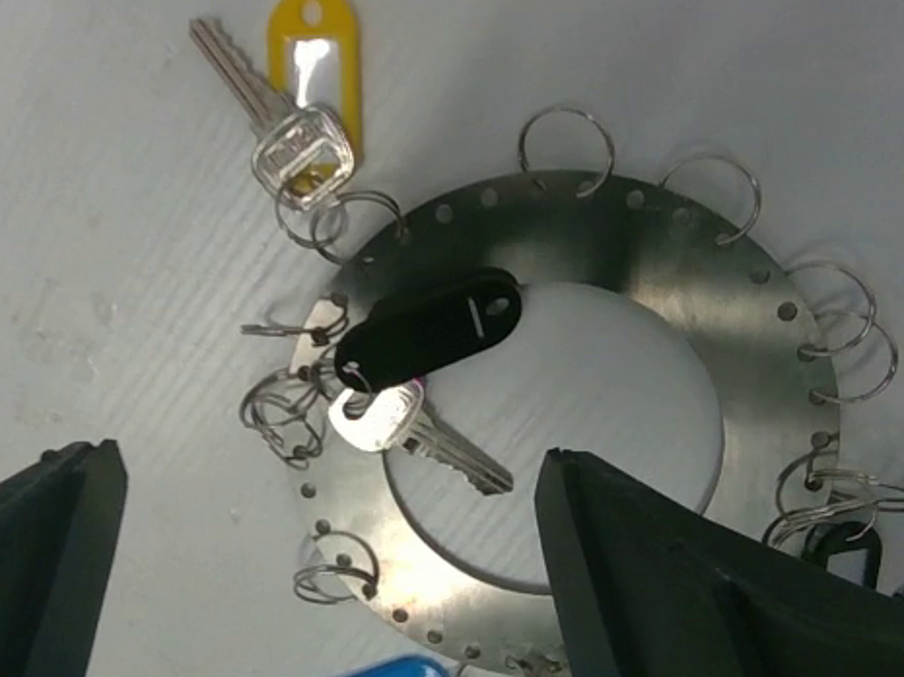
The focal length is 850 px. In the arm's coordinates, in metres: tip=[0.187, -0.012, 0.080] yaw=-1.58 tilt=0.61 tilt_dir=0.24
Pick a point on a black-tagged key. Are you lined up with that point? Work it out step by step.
Black-tagged key: pixel (426, 329)
Spot straight below the gripper: (374, 354)
Error right in the image ≈ 0.013 m
Error up in the image ≈ 0.006 m
Image right, in the arm's axes = (cos(yaw), sin(yaw)) = (cos(-1.58), sin(-1.58)) = (-0.009, -1.000)
Image up, in the arm's axes = (-sin(yaw), cos(yaw)) = (1.000, -0.009)
Move = error right × image right + error up × image up = 0.013 × (-0.009, -1.000) + 0.006 × (1.000, -0.009) = (0.006, -0.013) m
New position = tip + move = (0.187, -0.012) + (0.006, -0.013) = (0.193, -0.025) m
Length of the move = √(0.006² + (-0.013)²) = 0.014 m
Lined up (within 0.02 m)? 0.014 < 0.02, so yes
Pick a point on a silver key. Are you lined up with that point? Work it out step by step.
Silver key: pixel (300, 154)
Spot straight below the gripper: (374, 354)
Error right in the image ≈ -0.020 m
Error up in the image ≈ 0.047 m
Image right, in the arm's axes = (cos(yaw), sin(yaw)) = (cos(-1.58), sin(-1.58)) = (-0.009, -1.000)
Image up, in the arm's axes = (-sin(yaw), cos(yaw)) = (1.000, -0.009)
Move = error right × image right + error up × image up = -0.020 × (-0.009, -1.000) + 0.047 × (1.000, -0.009) = (0.047, 0.020) m
New position = tip + move = (0.187, -0.012) + (0.047, 0.020) = (0.234, 0.008) m
Length of the move = √(0.047² + 0.020²) = 0.051 m
Lined up (within 0.02 m)? 0.051 ≥ 0.02, so no
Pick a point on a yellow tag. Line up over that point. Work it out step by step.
Yellow tag: pixel (312, 28)
Spot straight below the gripper: (374, 354)
Error right in the image ≈ -0.018 m
Error up in the image ≈ 0.077 m
Image right, in the arm's axes = (cos(yaw), sin(yaw)) = (cos(-1.58), sin(-1.58)) = (-0.009, -1.000)
Image up, in the arm's axes = (-sin(yaw), cos(yaw)) = (1.000, -0.009)
Move = error right × image right + error up × image up = -0.018 × (-0.009, -1.000) + 0.077 × (1.000, -0.009) = (0.077, 0.017) m
New position = tip + move = (0.187, -0.012) + (0.077, 0.017) = (0.264, 0.005) m
Length of the move = √(0.077² + 0.017²) = 0.079 m
Lined up to begin with (within 0.02 m)? 0.079 ≥ 0.02, so no
